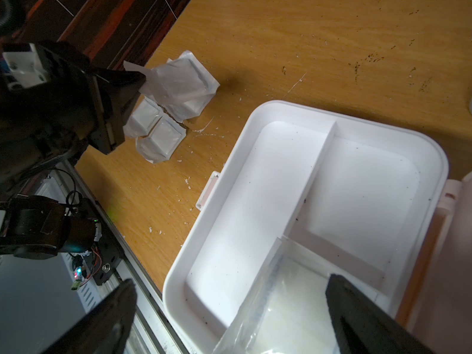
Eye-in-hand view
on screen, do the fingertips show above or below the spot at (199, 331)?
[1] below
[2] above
2
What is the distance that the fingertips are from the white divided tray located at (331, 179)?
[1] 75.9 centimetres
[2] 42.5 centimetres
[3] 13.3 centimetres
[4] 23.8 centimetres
3
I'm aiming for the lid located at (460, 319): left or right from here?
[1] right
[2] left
1
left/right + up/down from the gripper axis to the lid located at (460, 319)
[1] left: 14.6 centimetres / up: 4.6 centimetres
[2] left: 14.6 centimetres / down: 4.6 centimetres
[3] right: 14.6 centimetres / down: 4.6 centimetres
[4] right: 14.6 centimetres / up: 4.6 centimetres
3
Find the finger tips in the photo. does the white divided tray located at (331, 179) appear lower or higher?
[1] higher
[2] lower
1
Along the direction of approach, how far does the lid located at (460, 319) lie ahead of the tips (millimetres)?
13 millimetres
